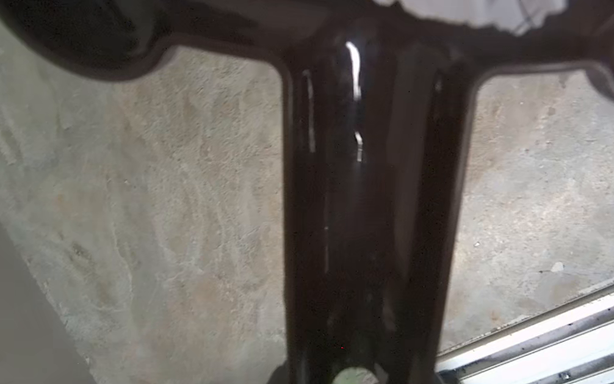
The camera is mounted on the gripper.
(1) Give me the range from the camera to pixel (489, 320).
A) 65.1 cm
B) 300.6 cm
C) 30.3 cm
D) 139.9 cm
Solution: C
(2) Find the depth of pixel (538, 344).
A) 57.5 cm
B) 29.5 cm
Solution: B
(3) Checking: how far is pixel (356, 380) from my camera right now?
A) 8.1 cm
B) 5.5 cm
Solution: A
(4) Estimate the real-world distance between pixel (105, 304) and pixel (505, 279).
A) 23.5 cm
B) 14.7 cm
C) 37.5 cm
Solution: C
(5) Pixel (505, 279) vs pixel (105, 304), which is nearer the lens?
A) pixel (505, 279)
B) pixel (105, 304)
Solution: A
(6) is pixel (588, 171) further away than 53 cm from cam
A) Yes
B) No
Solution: B
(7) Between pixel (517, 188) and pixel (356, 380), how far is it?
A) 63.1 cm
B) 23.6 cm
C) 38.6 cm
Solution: B
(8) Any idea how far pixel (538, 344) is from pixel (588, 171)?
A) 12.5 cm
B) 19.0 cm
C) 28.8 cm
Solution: A
